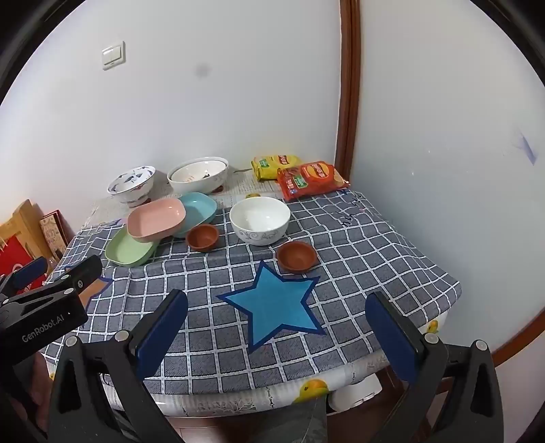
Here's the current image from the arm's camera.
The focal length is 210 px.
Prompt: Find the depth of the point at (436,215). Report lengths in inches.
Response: The camera is 16.6 inches from the point at (436,215).

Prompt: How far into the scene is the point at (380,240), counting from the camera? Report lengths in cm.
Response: Somewhere near 43.4 centimeters.

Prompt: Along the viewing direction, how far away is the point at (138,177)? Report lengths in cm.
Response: The camera is 61.2 centimeters from the point at (138,177).

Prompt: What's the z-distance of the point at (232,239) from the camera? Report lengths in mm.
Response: About 448 millimeters.

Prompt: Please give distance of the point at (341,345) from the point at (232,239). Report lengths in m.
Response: Best guess: 0.305 meters.

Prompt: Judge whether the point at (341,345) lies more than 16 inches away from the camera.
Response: Nope.

